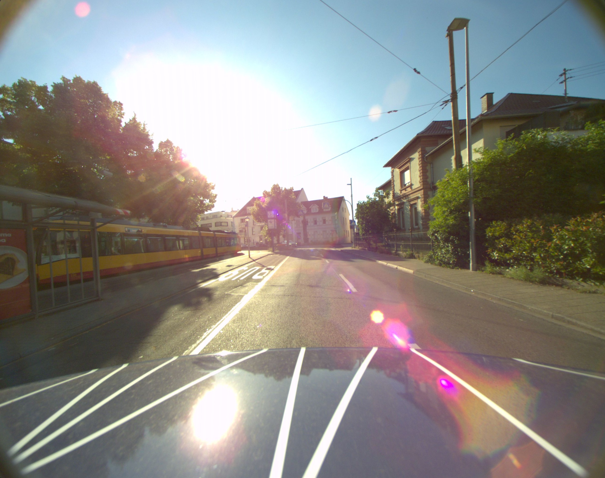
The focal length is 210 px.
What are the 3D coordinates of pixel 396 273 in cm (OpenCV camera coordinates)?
(419, 145, 954)

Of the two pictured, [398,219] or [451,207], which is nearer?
[451,207]

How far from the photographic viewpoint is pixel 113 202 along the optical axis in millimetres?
16089

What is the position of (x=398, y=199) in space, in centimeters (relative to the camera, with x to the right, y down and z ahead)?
(908, -402, 2042)

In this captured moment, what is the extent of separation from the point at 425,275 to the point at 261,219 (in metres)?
36.4

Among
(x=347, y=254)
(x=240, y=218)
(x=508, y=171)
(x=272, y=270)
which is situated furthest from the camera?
(x=240, y=218)

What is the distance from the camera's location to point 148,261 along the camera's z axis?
13.9 meters

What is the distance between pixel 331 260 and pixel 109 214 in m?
12.5

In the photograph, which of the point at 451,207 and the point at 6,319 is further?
the point at 451,207

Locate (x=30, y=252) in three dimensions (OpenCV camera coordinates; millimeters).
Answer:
(-5881, 235, 4577)

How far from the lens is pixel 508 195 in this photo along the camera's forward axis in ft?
24.5

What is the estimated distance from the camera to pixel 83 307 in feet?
17.9

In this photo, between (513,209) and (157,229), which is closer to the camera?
(513,209)

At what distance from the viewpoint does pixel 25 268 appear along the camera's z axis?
4342 mm

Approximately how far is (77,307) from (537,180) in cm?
1457

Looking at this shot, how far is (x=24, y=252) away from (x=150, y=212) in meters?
27.2

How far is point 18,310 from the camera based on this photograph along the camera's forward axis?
13.9ft

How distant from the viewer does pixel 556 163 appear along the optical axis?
7.34 metres

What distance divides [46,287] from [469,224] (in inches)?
489

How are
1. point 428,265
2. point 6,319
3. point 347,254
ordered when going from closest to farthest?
1. point 6,319
2. point 428,265
3. point 347,254

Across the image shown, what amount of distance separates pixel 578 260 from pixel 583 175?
4564 mm

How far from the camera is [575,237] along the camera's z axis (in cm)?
473

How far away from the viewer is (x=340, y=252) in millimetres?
23025
